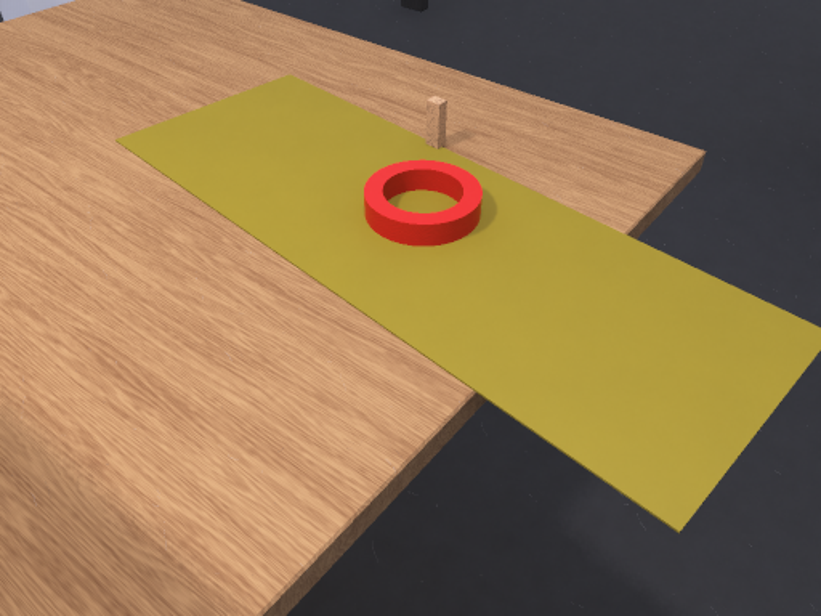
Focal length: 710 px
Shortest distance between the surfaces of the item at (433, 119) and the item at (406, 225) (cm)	6.5
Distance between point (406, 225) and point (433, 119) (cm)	17.9
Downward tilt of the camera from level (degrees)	42
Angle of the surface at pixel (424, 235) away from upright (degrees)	0
